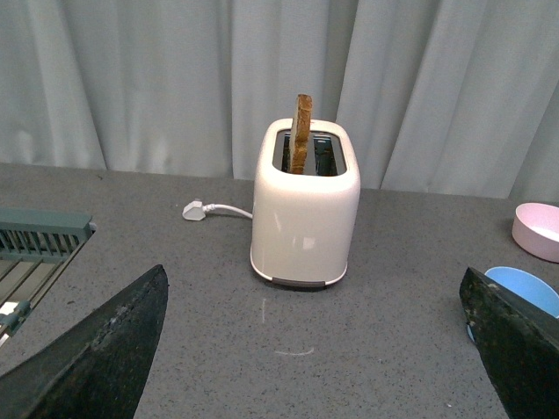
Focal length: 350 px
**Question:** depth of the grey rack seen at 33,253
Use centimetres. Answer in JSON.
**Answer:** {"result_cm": 59.5}

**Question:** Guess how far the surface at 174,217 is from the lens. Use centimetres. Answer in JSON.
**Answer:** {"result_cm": 60.1}

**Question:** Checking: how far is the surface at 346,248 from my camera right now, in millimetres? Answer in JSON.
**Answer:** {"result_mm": 450}

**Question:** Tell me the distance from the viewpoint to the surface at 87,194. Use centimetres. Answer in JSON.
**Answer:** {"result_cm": 65.6}

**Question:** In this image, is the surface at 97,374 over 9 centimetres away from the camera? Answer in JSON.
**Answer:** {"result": false}

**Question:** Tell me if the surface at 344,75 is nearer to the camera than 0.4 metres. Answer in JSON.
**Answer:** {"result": false}

